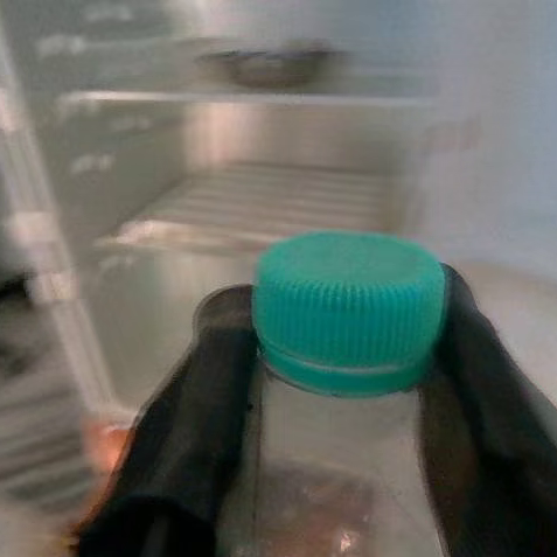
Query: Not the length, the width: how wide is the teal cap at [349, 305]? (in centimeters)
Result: 2.9 cm
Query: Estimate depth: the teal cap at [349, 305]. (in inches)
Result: 2.6 in
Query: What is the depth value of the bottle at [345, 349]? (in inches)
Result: 2.6 in
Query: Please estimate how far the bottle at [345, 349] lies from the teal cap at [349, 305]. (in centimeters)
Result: 0.7 cm
